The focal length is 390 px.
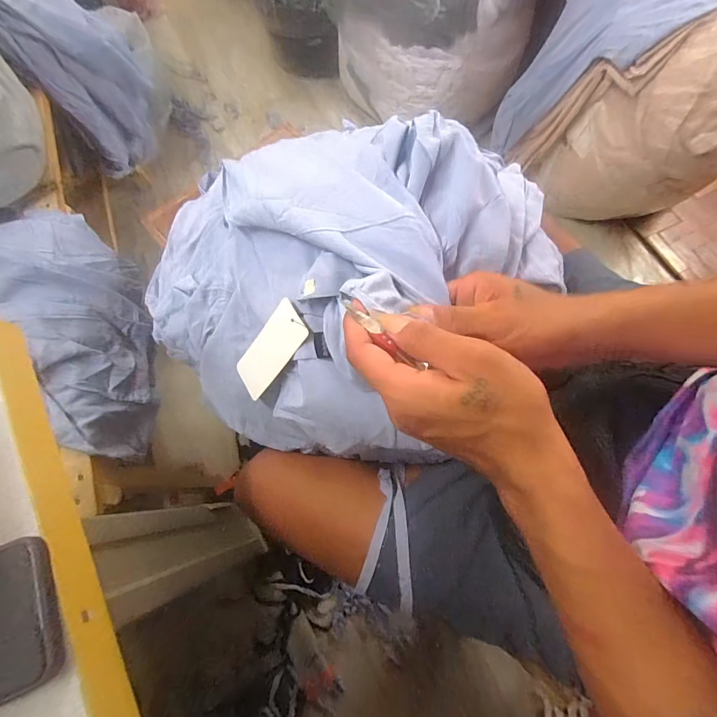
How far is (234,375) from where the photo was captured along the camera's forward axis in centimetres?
44.7

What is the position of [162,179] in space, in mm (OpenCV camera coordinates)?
(-633, -576, 1267)

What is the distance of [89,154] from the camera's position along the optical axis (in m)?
0.90

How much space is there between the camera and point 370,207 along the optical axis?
340mm

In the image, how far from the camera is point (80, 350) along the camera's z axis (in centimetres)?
55.9

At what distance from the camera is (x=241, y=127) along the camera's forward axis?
52.03 inches

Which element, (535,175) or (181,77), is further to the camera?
(181,77)

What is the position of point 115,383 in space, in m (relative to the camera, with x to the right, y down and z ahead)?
(-0.366, 0.037, 0.593)

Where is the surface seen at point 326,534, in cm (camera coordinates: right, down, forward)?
(-3.4, 18.9, 42.2)

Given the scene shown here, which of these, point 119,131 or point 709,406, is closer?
point 709,406

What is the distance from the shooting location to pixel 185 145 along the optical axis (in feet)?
4.26

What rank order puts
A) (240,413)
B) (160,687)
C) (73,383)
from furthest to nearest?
(160,687) > (73,383) > (240,413)

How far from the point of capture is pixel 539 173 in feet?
3.66

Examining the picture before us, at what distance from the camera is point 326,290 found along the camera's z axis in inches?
13.66

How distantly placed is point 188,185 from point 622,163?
1.21 m

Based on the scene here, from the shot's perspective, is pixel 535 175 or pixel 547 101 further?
pixel 535 175

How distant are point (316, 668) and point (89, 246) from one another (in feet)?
2.90

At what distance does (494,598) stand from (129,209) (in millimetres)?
1353

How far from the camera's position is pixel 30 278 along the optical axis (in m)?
0.56

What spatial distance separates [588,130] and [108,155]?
1.10 m

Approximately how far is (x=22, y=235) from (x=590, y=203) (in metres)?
1.20

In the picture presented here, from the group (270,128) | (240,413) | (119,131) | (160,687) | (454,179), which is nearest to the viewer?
(454,179)

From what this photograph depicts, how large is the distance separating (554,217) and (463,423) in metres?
1.17
